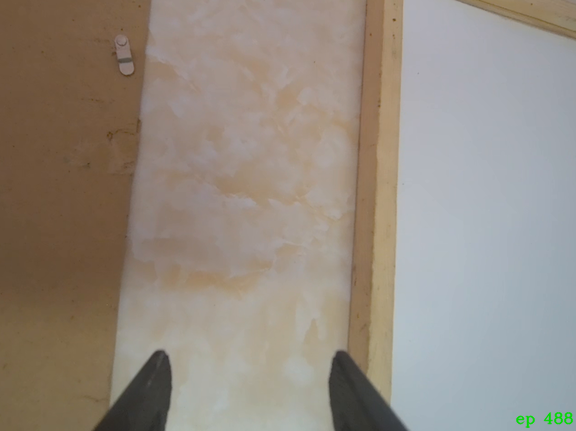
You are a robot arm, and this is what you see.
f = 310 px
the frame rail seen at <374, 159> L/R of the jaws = right
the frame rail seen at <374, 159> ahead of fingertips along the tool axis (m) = 0.110
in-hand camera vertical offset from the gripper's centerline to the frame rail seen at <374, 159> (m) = up: 0.023
